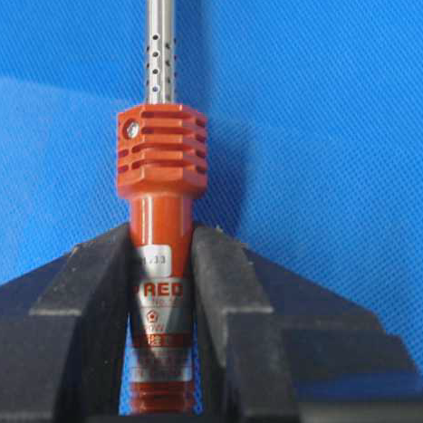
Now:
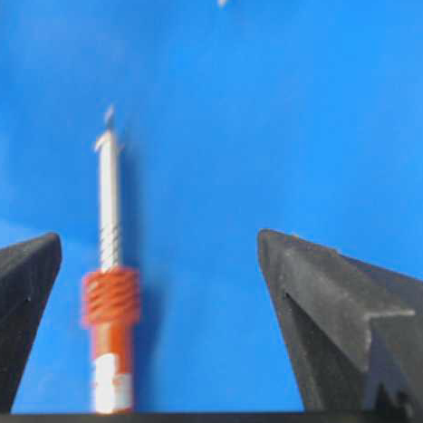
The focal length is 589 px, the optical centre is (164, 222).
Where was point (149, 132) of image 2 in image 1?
out of view
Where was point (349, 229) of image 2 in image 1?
out of view
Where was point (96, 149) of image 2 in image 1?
out of view
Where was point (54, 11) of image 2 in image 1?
out of view
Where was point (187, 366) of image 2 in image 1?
hidden
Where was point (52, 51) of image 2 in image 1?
out of view
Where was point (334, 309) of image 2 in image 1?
on the gripper
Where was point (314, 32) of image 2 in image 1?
out of view
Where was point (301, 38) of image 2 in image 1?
out of view
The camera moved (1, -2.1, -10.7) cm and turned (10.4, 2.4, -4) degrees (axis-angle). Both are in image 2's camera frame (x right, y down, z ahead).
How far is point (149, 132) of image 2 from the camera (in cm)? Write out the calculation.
Match in image 1: out of view, so can't triangulate
Estimated depth ≈ 31.0 cm
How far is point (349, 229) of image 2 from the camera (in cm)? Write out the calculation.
Match in image 1: out of view, so can't triangulate
Estimated depth ≈ 28.1 cm
